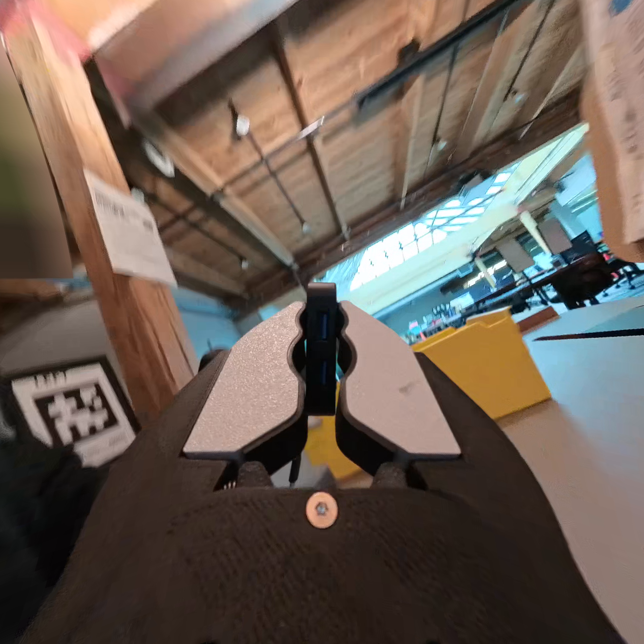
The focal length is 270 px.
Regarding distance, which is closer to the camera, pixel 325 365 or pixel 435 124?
pixel 325 365

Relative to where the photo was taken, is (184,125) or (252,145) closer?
(184,125)

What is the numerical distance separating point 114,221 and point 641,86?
1310 millimetres

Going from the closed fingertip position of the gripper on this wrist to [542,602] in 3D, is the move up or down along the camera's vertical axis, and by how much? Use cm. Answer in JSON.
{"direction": "down", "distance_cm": 4.9}

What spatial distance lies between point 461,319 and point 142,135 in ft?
15.71

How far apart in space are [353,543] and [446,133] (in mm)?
5708

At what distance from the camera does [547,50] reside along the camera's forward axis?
12.309 ft

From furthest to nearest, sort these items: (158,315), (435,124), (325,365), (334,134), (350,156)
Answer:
(435,124), (350,156), (334,134), (158,315), (325,365)

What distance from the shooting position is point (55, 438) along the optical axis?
25.26 inches

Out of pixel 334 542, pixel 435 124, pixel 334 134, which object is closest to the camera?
pixel 334 542

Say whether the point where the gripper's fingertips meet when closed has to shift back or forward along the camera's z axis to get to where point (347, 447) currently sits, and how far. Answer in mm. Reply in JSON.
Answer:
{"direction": "back", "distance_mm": 70}

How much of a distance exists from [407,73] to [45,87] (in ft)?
9.12

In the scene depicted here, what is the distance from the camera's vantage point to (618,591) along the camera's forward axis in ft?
0.34

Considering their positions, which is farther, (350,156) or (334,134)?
(350,156)

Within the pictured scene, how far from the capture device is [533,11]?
277.3cm

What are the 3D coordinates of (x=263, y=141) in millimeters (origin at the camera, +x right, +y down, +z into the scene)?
(-646, -1996, 2980)

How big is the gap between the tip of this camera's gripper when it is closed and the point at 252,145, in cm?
350.6

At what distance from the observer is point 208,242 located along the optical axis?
4085mm

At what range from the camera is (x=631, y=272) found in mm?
3997

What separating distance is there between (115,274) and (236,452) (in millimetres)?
1148

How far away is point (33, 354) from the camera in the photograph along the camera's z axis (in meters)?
3.24

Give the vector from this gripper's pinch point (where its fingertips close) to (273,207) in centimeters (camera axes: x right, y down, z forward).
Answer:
(-72.3, -171.2, 391.4)

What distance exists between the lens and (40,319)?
132.05 inches

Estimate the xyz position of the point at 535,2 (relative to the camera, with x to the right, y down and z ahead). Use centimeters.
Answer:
(213.9, -319.2, 270.2)

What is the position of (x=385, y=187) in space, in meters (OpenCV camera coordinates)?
(1.152, -2.454, 4.923)

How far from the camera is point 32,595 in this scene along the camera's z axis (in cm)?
24.2

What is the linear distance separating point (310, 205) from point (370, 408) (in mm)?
4738
